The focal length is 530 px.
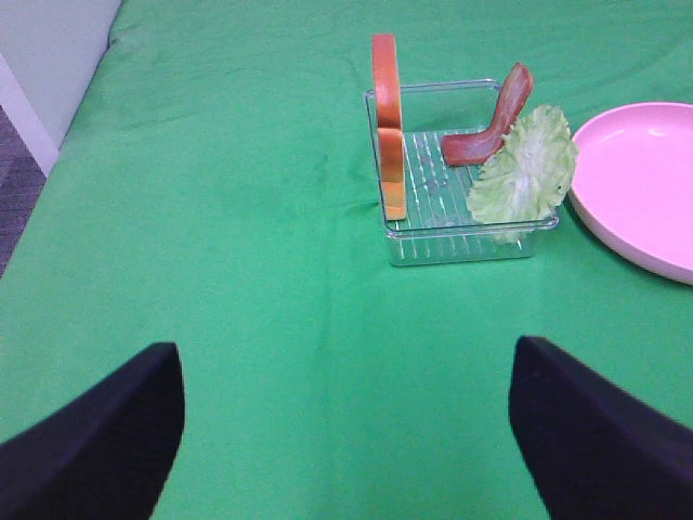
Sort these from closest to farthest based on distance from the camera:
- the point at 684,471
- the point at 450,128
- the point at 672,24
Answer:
the point at 684,471, the point at 450,128, the point at 672,24

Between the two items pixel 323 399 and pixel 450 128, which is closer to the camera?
pixel 323 399

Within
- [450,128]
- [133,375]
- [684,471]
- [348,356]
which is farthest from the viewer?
[450,128]

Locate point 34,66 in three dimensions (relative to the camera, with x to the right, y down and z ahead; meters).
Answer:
(-0.302, -0.165, 0.526)

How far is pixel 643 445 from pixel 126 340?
1.294ft

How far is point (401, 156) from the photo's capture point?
0.416 metres

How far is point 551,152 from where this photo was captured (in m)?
0.425

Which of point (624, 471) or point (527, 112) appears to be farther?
point (527, 112)

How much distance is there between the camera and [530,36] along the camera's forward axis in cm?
67.4

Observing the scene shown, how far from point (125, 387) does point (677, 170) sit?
0.539 m

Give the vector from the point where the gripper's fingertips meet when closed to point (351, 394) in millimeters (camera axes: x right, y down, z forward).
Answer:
(5, 79, 253)

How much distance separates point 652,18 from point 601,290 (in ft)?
1.515

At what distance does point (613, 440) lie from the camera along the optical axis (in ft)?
0.264

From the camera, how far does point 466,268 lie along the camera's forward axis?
1.451 feet

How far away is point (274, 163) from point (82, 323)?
22.6 centimetres

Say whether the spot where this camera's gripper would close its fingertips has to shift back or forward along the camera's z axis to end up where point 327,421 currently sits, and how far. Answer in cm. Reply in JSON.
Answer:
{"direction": "forward", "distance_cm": 24.1}

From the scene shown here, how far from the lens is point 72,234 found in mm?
480

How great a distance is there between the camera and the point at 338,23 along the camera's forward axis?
0.711m

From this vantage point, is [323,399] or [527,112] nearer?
[323,399]

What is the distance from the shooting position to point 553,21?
2.284 feet

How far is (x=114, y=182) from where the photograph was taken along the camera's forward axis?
1.714 ft

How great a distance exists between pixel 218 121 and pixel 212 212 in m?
0.135

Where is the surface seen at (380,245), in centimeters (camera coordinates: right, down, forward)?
(3.1, 0.8, 46.0)

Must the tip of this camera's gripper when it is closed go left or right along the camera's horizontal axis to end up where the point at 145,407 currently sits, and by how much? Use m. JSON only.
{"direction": "left", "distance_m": 0.036}

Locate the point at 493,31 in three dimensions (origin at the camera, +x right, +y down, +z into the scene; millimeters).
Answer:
(189, -259, 682)

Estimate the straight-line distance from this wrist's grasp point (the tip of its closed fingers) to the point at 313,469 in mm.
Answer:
251

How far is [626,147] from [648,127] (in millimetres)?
33
